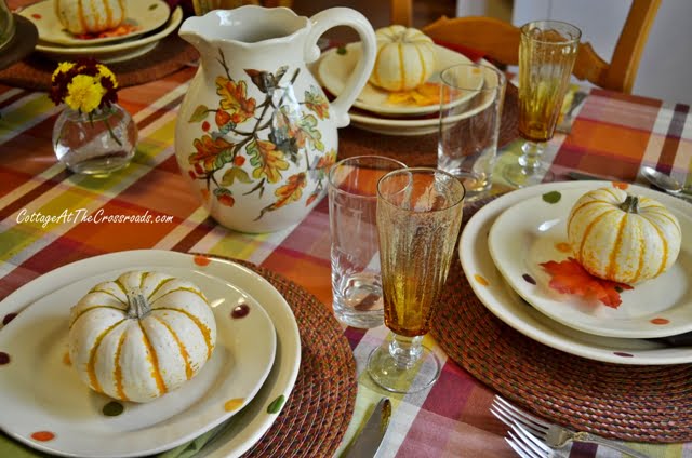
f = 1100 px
[INFO] the amber drinking glass at (413, 269) grip opening: 6 cm
[INFO] the flower bouquet real width: 8 cm
[INFO] bigger object the flower bouquet | the amber drinking glass at (413, 269): The amber drinking glass
[INFO] the flower bouquet distance to camera: 124 cm
[INFO] the pitcher with leaf and acorn design at (262, 113) width: 23 cm
